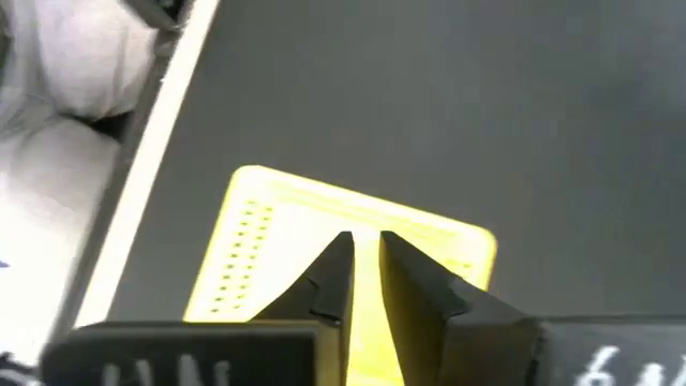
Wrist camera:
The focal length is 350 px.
Query: How far back from the lens is the yellow basket @ (269,247), in metres? Round it. Format: JSON
Result: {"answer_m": 0.25}
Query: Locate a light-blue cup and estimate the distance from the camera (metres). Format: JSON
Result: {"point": null, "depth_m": null}
Query: How far from the camera would you say the surface at (643,80) is, in metres? Round it. Format: JSON
Result: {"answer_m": 0.25}
